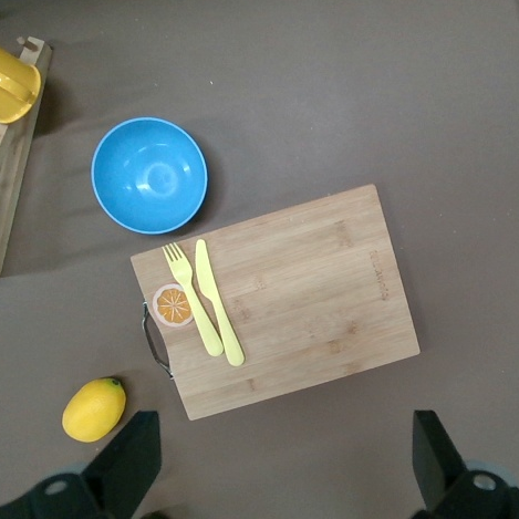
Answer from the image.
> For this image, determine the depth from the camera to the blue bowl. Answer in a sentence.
It's roughly 536 millimetres from the lens.
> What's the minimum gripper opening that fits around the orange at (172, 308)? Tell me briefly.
roughly 46 millimetres
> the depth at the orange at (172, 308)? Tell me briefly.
556 millimetres, roughly.
